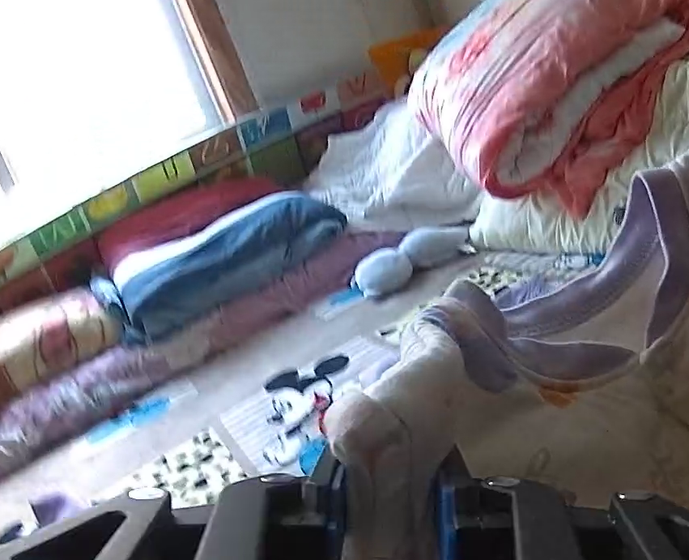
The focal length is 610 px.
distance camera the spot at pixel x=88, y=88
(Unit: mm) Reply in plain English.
The spot at pixel x=88, y=88 sits 1666 millimetres from the camera.
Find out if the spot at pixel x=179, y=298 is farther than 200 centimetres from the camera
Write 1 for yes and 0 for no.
0
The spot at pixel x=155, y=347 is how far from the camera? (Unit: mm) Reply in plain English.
In this image, the depth of the spot at pixel x=155, y=347 is roughly 1281 millimetres.
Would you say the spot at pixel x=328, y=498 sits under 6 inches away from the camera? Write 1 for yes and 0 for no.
1
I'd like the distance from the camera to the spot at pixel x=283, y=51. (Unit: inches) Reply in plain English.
The spot at pixel x=283, y=51 lies at roughly 71.3 inches from the camera.
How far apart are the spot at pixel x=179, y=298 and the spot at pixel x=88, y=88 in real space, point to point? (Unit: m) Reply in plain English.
Measured point to point, the spot at pixel x=179, y=298 and the spot at pixel x=88, y=88 are 0.835 metres apart.
